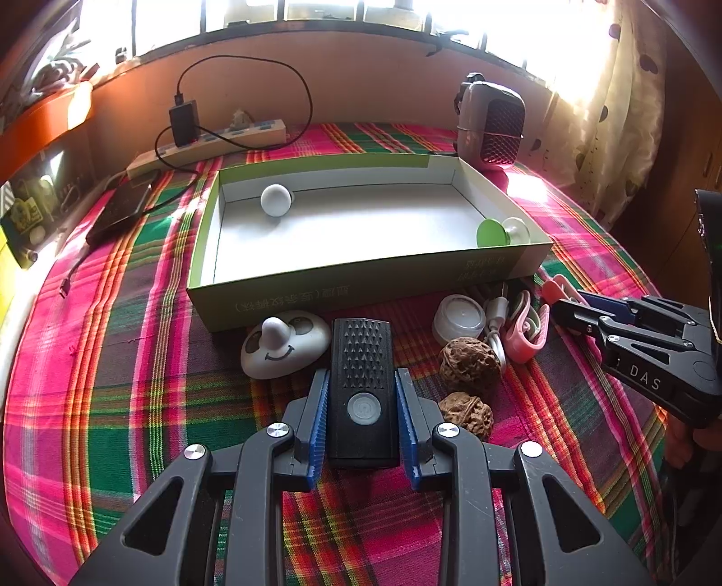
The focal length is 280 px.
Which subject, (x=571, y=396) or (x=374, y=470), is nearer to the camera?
(x=374, y=470)

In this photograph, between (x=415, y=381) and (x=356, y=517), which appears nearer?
(x=356, y=517)

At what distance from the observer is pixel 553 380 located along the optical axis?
0.14m

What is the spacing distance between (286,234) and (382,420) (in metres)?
0.15

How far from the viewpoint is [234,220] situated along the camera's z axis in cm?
20.4

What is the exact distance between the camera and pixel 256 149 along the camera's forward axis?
31.7cm

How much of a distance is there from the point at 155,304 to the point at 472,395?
194 millimetres

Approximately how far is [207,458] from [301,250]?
0.15 metres

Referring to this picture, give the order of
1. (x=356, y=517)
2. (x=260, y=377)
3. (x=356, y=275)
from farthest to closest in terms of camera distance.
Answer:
(x=356, y=275) > (x=260, y=377) > (x=356, y=517)

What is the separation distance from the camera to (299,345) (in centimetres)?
11.6

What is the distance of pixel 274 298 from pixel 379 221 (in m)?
0.12

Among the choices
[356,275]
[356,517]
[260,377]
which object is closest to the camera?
[356,517]

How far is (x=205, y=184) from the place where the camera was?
253 millimetres

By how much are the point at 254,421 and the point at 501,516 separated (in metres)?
0.12

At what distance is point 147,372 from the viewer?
11.9 centimetres

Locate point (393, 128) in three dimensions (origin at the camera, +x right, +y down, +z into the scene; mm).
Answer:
(61, -338, 447)

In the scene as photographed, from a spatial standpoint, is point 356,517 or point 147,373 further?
point 147,373

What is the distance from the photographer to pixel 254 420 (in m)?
0.11

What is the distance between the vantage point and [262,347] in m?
0.12

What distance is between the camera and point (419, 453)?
2.81 inches

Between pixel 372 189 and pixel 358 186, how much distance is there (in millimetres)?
14

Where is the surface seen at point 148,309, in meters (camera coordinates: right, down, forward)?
(-0.140, 0.002, 0.145)

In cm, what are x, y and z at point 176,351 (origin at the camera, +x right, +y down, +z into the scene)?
(-10.3, 2.5, 12.9)
